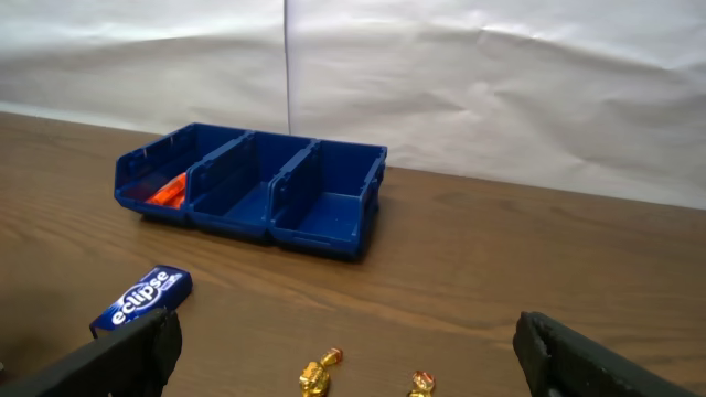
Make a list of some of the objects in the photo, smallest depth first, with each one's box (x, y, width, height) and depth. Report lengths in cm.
1. blue eclipse gum pack: [89, 265, 104, 74]; 31.2 cm
2. blue plastic bin: [115, 124, 132, 100]; 43.9 cm
3. orange candy wrapper: [147, 172, 39, 36]; 44.7 cm
4. blue plastic bin: [186, 132, 127, 106]; 46.0 cm
5. blue plastic bin: [270, 141, 116, 116]; 50.3 cm

